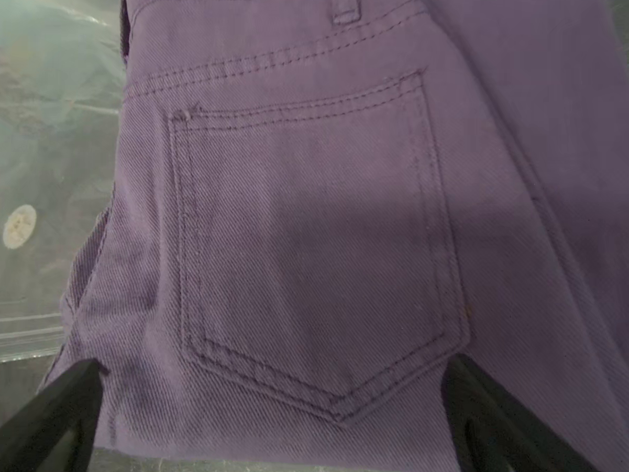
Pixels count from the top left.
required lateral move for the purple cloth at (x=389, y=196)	Right.
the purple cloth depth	0.16 metres.
